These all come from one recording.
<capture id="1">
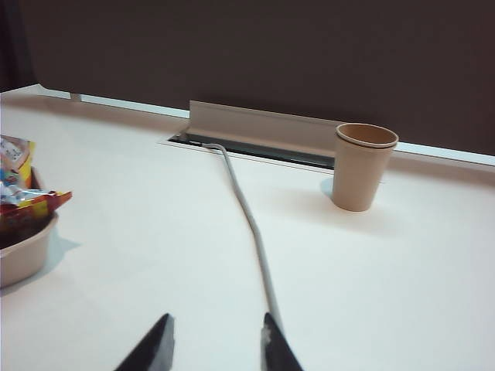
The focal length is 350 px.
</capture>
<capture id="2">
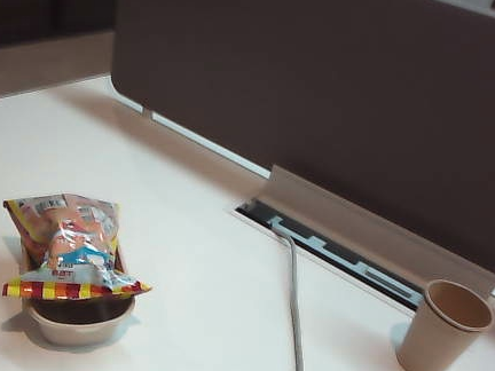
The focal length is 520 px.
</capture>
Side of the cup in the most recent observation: right.
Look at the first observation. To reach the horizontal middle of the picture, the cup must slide left.
